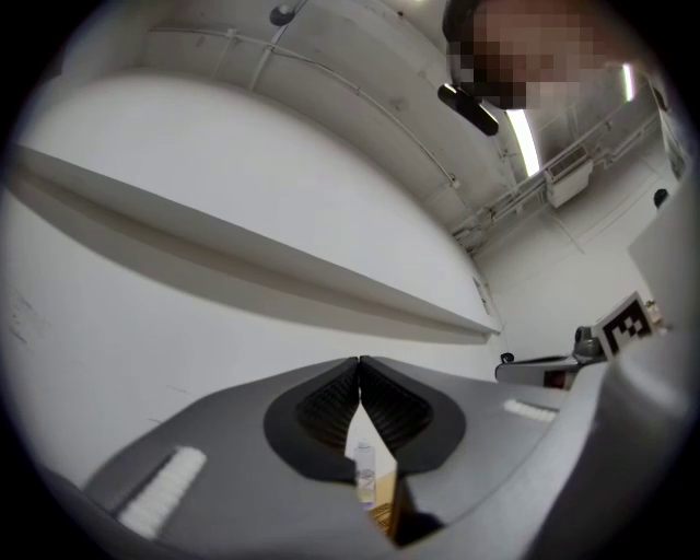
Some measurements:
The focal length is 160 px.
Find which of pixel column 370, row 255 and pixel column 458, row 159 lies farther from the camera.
Pixel column 458, row 159 is further away.

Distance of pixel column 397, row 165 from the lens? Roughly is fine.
The camera is 5 feet from pixel column 397, row 165.

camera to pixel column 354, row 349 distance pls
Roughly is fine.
Somewhere near 2 feet.

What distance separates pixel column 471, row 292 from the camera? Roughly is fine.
It's roughly 5 feet from the lens.

